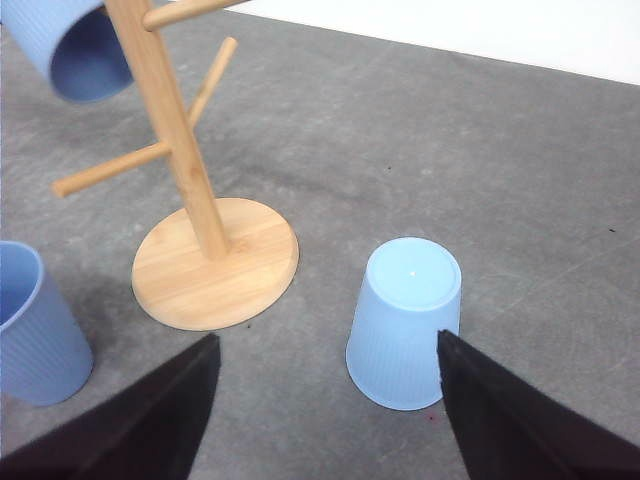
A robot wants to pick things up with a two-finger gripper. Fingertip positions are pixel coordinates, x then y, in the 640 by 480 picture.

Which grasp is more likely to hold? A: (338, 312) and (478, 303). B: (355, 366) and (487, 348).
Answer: A

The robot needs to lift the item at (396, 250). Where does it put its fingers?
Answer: [[344, 298], [474, 322]]

